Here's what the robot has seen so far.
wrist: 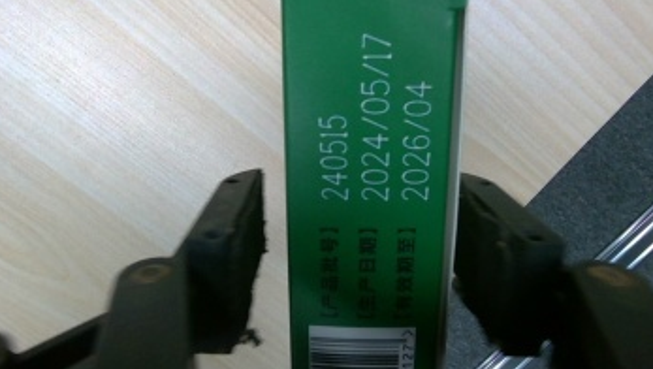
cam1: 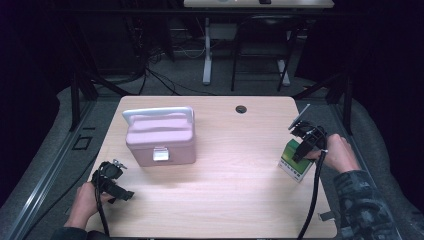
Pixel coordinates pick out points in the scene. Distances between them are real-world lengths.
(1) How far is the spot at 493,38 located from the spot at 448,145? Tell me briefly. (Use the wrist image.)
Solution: Straight line: 15.1 centimeters.
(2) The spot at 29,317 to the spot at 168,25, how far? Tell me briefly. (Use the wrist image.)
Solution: 18.1 centimeters or so.
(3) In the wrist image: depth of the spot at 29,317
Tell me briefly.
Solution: 22.7 centimeters, roughly.
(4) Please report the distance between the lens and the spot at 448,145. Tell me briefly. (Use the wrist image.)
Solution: Around 7.4 centimeters.
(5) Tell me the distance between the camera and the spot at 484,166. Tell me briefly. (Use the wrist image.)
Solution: It's roughly 21.3 centimeters from the lens.
